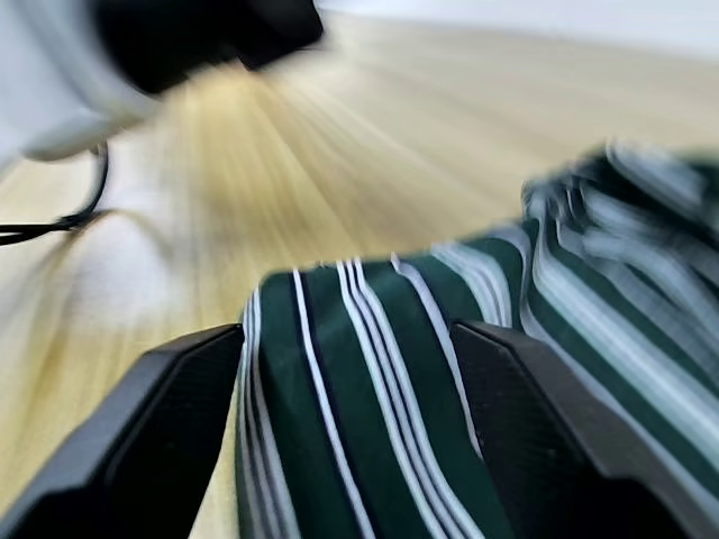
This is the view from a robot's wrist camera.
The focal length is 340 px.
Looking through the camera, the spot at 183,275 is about 18.6 centimetres away.
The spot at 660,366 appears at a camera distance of 12.0 centimetres.
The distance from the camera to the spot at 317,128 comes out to 33.1 centimetres.
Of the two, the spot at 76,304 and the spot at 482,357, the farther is the spot at 76,304.
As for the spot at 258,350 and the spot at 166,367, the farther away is the spot at 258,350.
